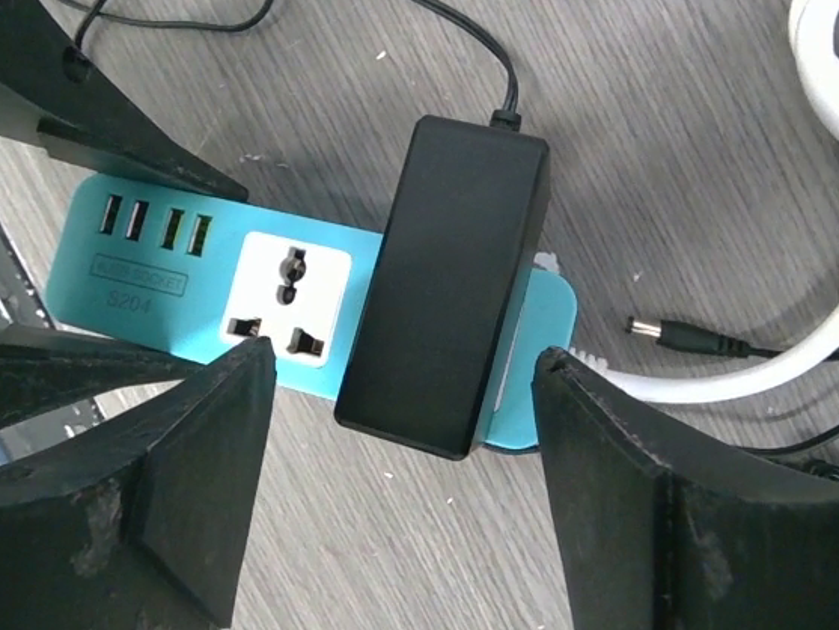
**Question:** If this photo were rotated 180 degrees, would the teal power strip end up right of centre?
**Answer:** Yes

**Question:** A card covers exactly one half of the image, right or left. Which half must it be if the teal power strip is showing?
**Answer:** Right

